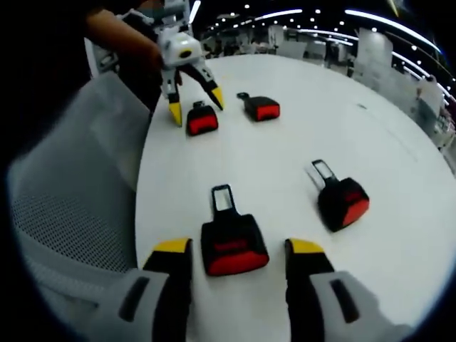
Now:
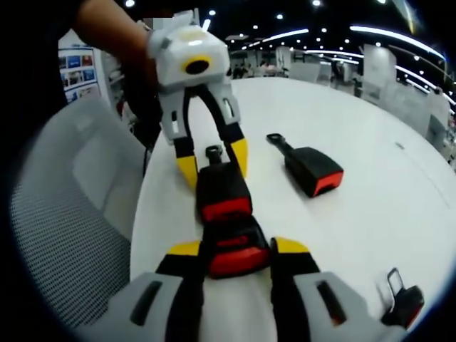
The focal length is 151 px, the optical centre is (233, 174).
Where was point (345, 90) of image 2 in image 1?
[337, 70]
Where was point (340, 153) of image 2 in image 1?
[292, 103]
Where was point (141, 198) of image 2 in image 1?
[149, 133]
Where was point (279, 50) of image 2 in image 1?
[272, 29]
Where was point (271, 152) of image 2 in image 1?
[237, 102]
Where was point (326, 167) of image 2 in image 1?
[266, 102]
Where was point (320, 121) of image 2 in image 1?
[285, 85]
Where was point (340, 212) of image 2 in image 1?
[278, 129]
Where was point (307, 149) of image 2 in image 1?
[259, 97]
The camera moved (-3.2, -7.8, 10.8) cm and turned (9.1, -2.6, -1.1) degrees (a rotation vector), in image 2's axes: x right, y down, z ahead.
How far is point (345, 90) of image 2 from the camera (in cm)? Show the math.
Match in image 1: (337, 70)
Lens distortion: too large to triangulate
Depth ~ 312.3 cm
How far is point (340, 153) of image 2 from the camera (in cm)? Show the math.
Match in image 1: (292, 103)
Lens distortion: too large to triangulate
Depth ~ 21.2 cm
